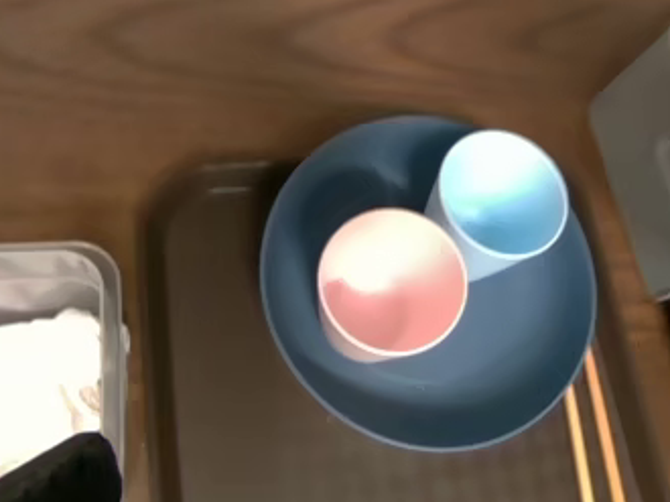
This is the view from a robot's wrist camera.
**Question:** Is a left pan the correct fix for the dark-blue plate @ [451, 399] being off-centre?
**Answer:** no

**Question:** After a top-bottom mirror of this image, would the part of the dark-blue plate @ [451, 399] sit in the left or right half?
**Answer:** right

